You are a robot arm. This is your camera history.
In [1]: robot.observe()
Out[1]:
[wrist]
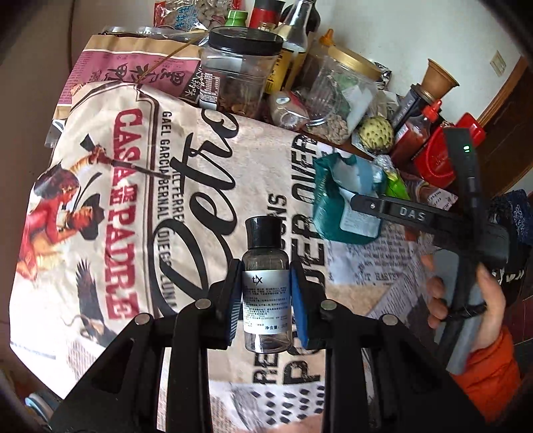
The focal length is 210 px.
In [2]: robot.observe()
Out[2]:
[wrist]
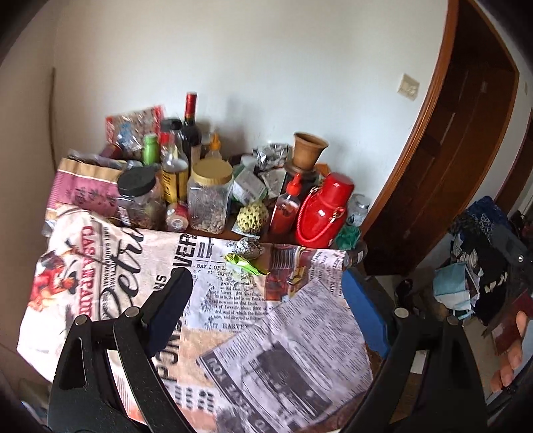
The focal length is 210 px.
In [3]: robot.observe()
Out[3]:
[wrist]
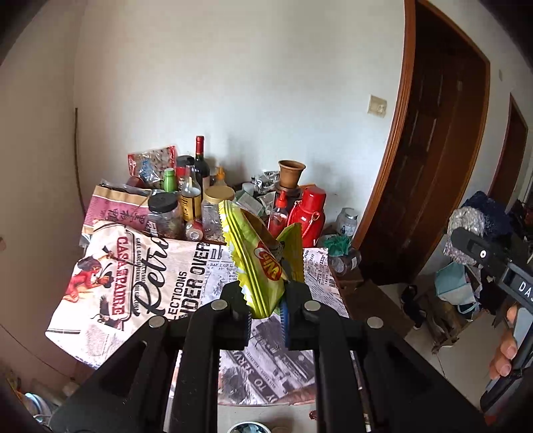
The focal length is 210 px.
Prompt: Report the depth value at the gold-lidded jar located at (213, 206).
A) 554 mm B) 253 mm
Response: A) 554 mm

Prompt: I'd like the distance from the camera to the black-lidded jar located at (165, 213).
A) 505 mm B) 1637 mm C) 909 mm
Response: A) 505 mm

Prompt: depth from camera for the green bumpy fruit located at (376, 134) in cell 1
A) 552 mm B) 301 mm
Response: B) 301 mm

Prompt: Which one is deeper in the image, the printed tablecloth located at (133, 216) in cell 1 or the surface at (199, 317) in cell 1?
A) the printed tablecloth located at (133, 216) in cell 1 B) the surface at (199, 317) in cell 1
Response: A) the printed tablecloth located at (133, 216) in cell 1

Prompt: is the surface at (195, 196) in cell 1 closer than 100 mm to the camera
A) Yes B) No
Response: B) No

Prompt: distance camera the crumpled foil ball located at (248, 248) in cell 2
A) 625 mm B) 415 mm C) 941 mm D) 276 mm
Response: B) 415 mm

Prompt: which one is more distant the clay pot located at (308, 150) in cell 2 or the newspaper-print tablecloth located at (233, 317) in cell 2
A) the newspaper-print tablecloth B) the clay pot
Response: B) the clay pot

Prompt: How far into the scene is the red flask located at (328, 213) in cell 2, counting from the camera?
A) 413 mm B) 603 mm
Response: A) 413 mm

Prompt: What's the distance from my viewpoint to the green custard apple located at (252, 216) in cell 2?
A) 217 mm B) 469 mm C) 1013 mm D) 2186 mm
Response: B) 469 mm

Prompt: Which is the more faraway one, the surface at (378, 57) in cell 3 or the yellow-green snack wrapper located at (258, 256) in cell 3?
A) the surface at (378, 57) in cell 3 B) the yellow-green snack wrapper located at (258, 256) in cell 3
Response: A) the surface at (378, 57) in cell 3

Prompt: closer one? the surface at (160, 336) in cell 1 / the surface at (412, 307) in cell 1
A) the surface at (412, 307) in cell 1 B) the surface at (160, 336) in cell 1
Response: B) the surface at (160, 336) in cell 1

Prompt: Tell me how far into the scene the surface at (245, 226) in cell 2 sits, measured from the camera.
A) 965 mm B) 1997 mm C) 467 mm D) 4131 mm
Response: C) 467 mm

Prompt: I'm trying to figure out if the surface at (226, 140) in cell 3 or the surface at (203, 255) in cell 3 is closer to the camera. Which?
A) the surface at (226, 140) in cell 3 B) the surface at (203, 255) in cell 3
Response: B) the surface at (203, 255) in cell 3

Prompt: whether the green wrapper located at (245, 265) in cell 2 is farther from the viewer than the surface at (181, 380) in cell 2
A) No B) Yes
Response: B) Yes

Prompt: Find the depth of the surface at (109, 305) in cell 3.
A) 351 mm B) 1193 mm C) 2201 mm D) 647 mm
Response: A) 351 mm

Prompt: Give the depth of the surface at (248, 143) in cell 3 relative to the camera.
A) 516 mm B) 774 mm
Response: B) 774 mm

